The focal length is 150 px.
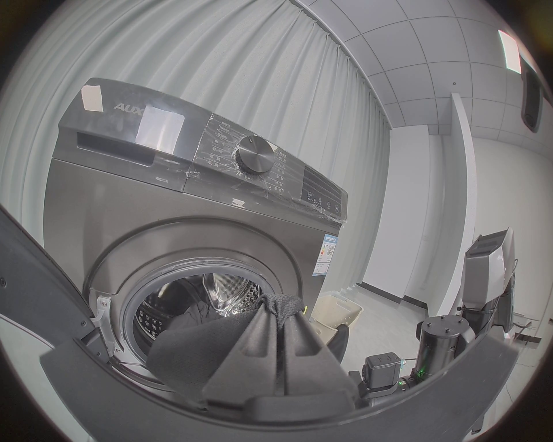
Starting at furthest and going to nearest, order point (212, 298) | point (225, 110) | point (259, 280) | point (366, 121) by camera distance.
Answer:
point (366, 121)
point (225, 110)
point (212, 298)
point (259, 280)

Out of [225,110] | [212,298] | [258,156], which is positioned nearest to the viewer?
[258,156]

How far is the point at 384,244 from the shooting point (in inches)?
77.60

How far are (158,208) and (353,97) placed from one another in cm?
209.7

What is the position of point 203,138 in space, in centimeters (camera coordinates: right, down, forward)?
(-9.7, -10.9, 17.3)

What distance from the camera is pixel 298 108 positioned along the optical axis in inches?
35.52

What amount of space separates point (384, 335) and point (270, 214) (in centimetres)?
151.2

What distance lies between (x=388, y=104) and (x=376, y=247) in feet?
8.05

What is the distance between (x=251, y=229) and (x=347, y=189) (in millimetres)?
1365

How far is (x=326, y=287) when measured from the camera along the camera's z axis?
4.693ft

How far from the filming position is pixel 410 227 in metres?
1.73

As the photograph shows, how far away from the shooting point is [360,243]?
5.710 ft

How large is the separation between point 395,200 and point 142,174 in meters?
2.76

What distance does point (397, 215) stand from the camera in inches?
75.51

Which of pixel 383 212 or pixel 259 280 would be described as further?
pixel 383 212

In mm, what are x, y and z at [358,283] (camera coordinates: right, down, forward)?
(1304, 1008, 2084)

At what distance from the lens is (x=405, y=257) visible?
5.578 ft

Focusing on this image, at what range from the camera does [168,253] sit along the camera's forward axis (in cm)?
18.5

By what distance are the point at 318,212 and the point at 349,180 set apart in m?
1.27

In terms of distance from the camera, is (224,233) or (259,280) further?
(259,280)

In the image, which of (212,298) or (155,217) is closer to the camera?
(155,217)

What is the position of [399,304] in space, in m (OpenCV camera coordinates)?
(1.738, 1.187, 1.553)

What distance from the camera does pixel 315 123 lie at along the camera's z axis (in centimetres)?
100.8
